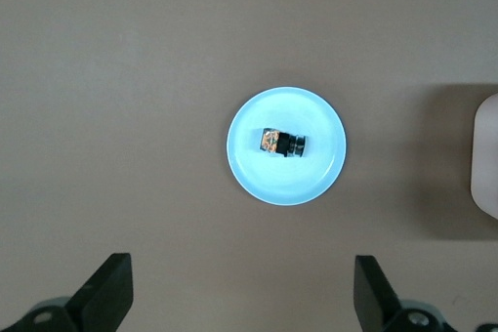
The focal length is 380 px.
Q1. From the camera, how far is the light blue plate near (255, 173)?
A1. It's about 60.7 centimeters away.

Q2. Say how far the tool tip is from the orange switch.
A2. That's about 41.8 centimeters.

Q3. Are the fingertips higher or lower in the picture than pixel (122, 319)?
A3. In the picture, the fingertips appear higher than pixel (122, 319).

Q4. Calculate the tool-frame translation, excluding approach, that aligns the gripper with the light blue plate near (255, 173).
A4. Go 0.9 centimeters to the left and 4.1 centimeters down.

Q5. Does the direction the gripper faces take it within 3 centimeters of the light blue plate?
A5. no

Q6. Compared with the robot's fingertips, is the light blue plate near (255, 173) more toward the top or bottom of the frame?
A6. The light blue plate near (255, 173) is closer to the top edge than the robot's fingertips.

